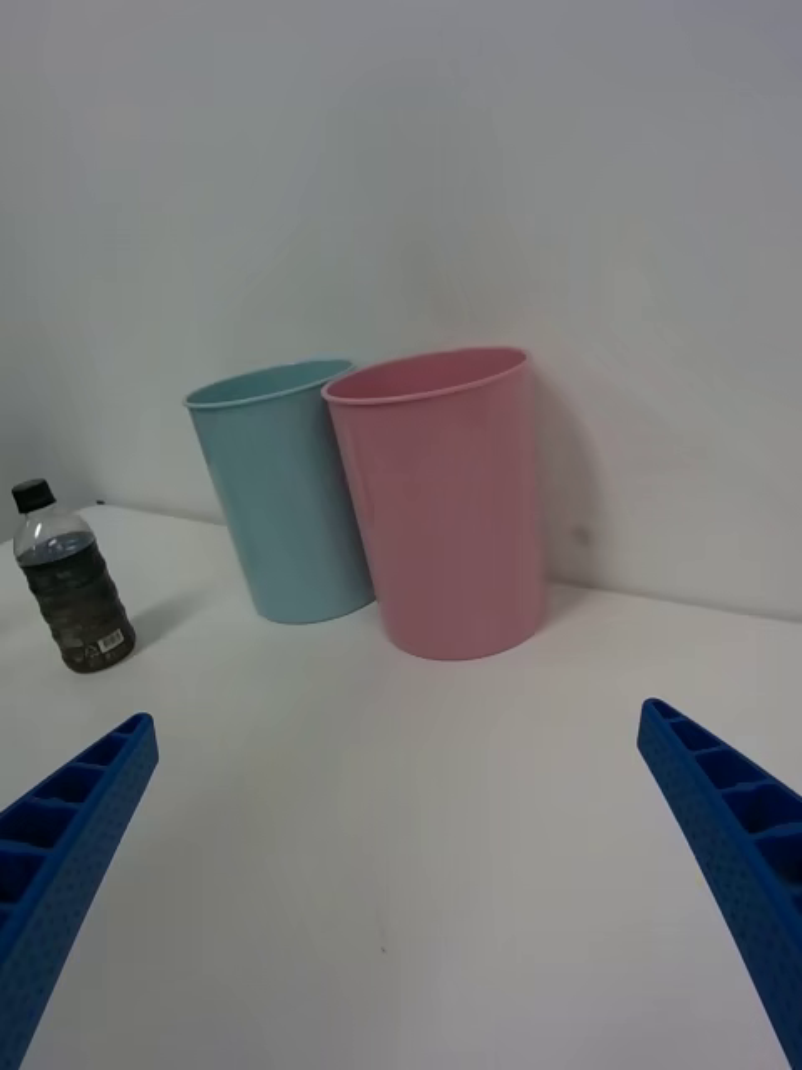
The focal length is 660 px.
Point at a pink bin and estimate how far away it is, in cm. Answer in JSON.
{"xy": [441, 477], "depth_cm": 46.1}
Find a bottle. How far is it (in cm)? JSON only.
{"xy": [65, 565], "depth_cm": 57.9}
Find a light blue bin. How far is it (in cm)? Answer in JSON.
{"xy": [271, 455], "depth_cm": 55.2}
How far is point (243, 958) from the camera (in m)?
0.33
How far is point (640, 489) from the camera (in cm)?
53.6
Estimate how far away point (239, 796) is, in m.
0.44
